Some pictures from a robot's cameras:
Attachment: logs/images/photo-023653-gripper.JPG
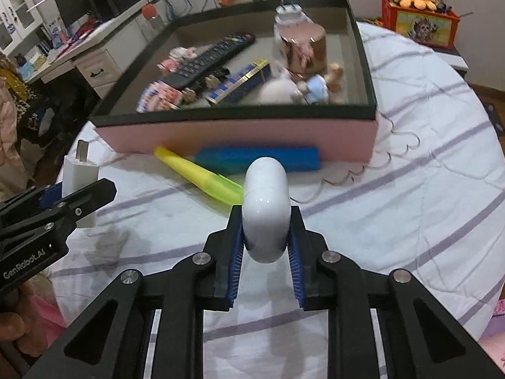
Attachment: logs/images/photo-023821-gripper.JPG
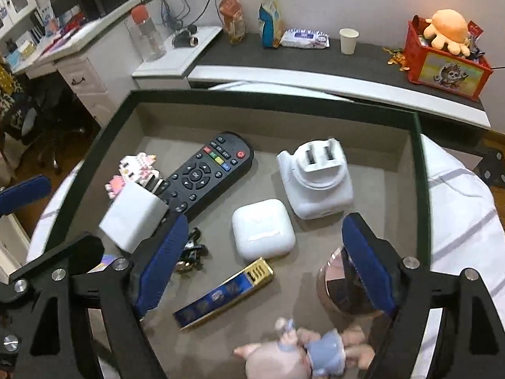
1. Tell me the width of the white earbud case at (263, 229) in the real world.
approximately 1.7 in
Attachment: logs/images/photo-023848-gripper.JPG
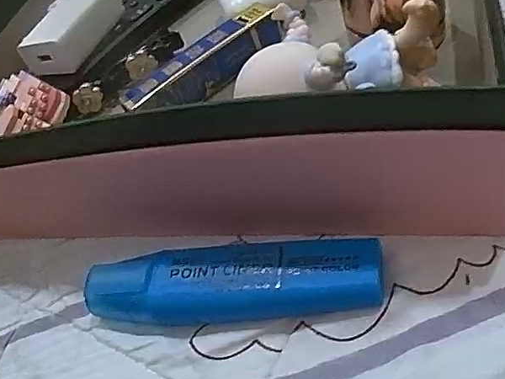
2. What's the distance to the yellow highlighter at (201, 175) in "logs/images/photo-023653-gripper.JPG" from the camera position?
approximately 7.1 in
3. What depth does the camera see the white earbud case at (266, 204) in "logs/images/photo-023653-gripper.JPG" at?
approximately 3.6 in
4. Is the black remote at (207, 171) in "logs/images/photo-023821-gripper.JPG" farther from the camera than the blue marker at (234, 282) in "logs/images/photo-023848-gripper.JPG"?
yes
